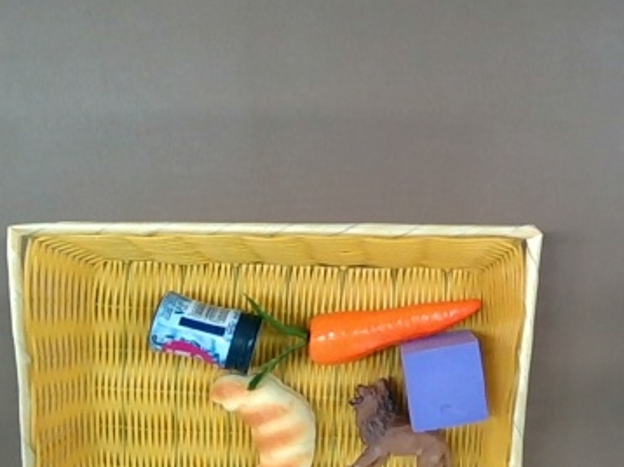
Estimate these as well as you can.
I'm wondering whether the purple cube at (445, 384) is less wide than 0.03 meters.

No.

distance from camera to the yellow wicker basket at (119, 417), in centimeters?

About 57.1 centimeters.

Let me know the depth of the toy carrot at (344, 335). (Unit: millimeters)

530 millimeters, roughly.

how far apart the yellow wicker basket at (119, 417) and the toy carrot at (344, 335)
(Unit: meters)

I'd say 0.213 meters.

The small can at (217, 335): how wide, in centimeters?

I'd put it at 4.1 centimeters.

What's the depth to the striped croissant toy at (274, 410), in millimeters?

I'd estimate 536 millimeters.

